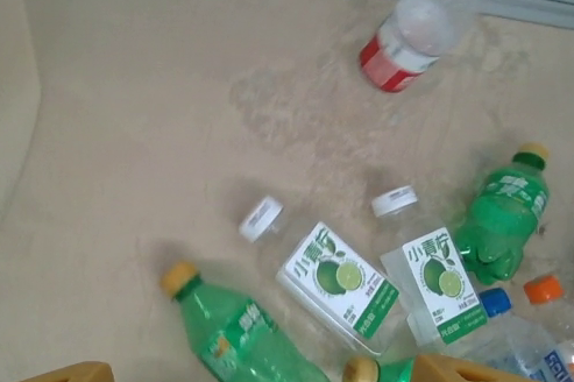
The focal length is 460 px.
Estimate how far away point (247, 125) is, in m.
0.432
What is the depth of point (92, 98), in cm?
39.9
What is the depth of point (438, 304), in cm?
39.3
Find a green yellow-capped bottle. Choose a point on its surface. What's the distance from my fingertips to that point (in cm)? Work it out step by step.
Where the fingertips would meet: pixel (258, 378), depth ≈ 9.4 cm
Green yellow-capped bottle: pixel (248, 349), depth ≈ 32.4 cm
Forward = object depth − fingertip depth = 32.4 − 9.4 = 23.0 cm
Right of the fingertips ≈ -0.5 cm
Down from the fingertips ≈ 6.4 cm
Straight-line distance = √(forward² + right² + down²) = √(23.0² + (-0.5)² + 6.4²) = 23.9 cm
